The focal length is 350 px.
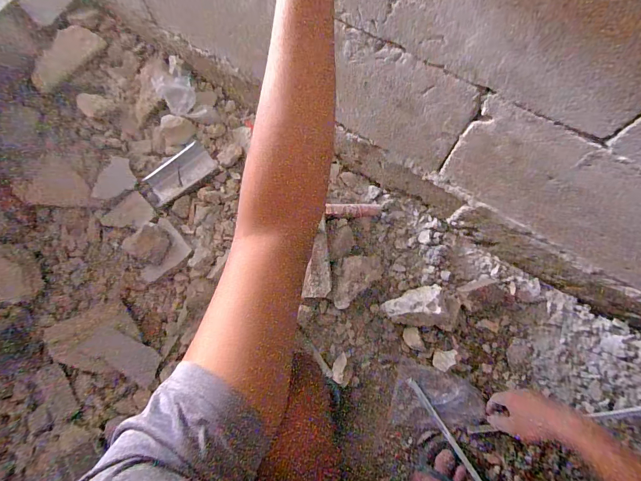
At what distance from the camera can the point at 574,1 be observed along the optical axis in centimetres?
26.9

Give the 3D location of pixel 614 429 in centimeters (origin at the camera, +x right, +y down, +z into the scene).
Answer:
(49.6, 31.9, 58.6)

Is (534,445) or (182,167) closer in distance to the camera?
(534,445)

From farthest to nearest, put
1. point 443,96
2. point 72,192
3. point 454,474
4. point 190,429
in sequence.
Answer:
point 72,192 > point 454,474 > point 443,96 > point 190,429

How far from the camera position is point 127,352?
0.644m

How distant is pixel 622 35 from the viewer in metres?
0.268

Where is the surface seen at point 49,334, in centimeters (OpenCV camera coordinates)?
(-50.9, 17.7, 65.4)

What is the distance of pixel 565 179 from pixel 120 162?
30.70 inches

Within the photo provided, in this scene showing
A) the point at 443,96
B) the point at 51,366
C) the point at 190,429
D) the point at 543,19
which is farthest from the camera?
the point at 51,366

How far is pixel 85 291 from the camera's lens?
2.252ft

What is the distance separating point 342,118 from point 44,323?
26.39 inches

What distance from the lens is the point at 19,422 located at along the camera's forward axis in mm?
618

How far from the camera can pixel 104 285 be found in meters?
0.677

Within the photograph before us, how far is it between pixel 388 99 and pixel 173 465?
0.468m

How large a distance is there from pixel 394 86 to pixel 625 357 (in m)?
0.619

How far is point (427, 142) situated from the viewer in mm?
512

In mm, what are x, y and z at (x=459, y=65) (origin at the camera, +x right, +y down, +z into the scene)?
(150, -188, 373)

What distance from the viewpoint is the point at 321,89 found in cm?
28.8

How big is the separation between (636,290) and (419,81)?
1.489ft

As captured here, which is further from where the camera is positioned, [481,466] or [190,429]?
[481,466]

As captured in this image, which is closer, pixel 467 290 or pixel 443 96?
pixel 443 96

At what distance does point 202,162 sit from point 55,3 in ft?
1.458

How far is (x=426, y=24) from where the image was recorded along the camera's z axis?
35.6 centimetres
